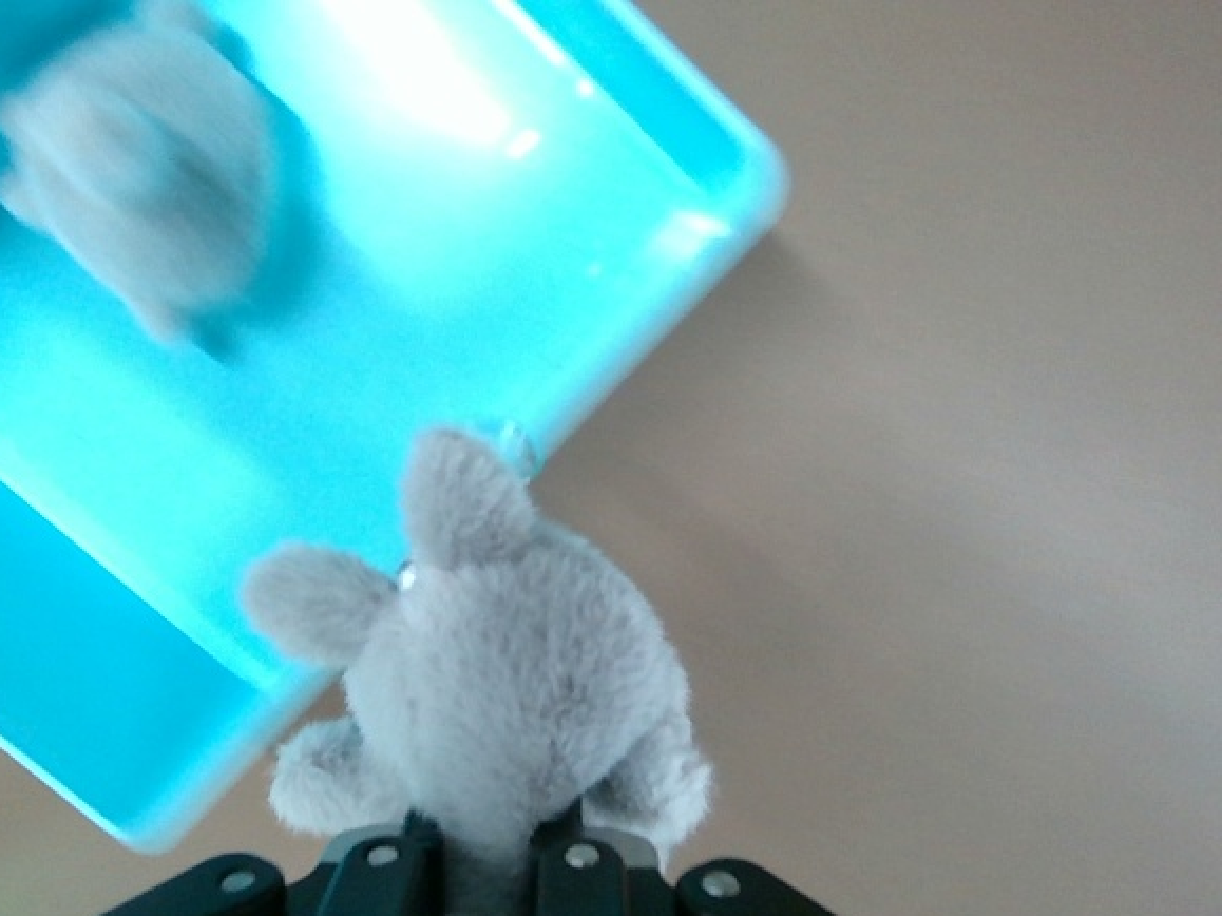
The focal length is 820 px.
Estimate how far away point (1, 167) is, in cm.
32.8
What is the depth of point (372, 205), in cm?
32.0
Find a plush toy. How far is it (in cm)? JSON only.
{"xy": [516, 680], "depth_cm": 12.9}
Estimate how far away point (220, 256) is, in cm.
28.8
